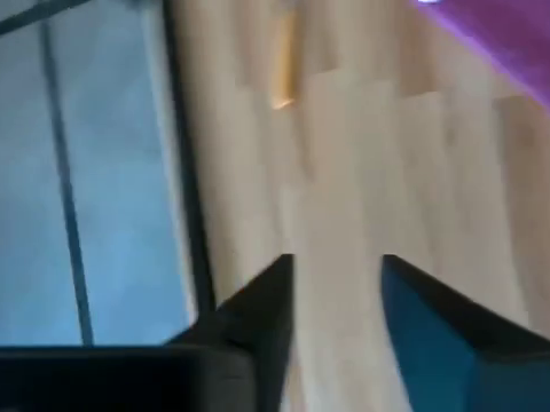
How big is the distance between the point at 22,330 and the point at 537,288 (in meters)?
2.35

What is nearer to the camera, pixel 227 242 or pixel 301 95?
pixel 301 95

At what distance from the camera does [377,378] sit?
37.5 centimetres

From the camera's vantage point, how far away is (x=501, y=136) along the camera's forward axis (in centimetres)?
31.7

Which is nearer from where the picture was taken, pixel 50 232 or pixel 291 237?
pixel 291 237

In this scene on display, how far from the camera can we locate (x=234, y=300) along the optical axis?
0.243ft

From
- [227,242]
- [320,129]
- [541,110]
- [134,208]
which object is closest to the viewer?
[541,110]

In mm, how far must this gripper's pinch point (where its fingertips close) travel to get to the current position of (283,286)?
32

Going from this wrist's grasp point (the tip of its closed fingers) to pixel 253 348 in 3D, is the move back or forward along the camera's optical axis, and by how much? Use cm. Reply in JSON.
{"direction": "back", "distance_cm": 5.1}

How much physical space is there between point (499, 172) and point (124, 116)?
1607 millimetres

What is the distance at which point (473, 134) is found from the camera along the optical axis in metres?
0.33

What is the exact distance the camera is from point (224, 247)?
44.6cm

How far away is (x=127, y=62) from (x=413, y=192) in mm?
1587

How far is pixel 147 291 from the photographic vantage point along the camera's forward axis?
5.366 ft

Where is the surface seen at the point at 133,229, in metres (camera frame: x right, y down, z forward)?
(-0.601, 0.101, 1.650)

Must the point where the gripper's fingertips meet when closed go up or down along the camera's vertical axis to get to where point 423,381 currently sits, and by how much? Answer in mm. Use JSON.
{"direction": "down", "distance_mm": 17}

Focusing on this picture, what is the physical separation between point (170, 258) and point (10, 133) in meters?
1.12

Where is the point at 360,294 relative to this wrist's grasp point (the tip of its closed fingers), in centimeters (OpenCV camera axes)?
(6.8, 7.3, 27.1)

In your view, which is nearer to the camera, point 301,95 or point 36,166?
point 301,95

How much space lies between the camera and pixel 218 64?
0.44 m

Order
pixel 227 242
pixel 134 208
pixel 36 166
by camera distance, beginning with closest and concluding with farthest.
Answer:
pixel 227 242 < pixel 134 208 < pixel 36 166

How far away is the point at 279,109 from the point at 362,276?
20.1 centimetres

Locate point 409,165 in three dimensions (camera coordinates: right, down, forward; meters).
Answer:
(0.132, -0.040, 0.353)

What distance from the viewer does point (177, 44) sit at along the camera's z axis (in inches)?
18.07

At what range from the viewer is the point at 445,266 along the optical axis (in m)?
0.34

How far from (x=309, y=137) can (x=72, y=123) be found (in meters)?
1.71

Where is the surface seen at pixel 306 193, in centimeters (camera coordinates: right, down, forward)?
(3.5, -1.3, 39.9)
